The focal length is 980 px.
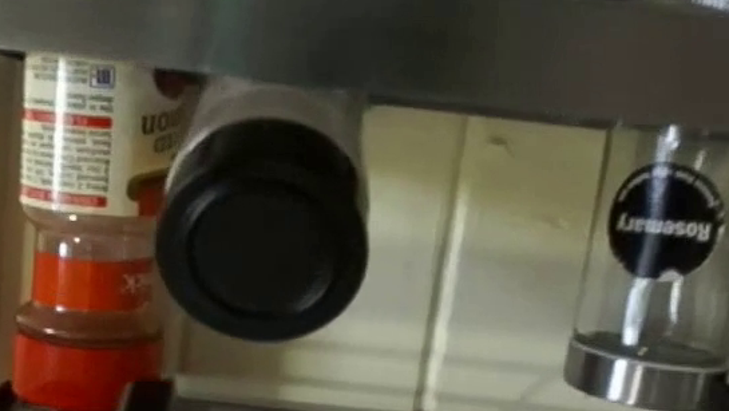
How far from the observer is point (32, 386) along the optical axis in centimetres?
26.7

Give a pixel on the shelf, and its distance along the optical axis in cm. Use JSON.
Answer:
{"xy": [523, 68], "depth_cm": 22.9}

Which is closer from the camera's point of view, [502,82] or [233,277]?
[233,277]

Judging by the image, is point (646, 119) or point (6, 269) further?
point (6, 269)

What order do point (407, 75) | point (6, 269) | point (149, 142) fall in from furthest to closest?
point (6, 269), point (149, 142), point (407, 75)

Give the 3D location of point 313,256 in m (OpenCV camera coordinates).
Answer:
(-0.010, 0.010, 0.196)

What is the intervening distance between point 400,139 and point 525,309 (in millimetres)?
68

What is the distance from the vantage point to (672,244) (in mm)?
274

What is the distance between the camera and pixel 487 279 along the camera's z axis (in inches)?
12.59

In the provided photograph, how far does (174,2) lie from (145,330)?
9.7cm

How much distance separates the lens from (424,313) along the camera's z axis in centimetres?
31.9

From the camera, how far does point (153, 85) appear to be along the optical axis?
0.261m

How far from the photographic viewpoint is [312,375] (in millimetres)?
318

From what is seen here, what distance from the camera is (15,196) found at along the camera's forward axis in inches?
11.45

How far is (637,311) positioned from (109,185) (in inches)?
5.86

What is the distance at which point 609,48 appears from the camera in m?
0.230

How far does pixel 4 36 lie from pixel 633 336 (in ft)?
0.604

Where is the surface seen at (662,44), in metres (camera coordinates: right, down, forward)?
(0.064, -0.034, 0.230)
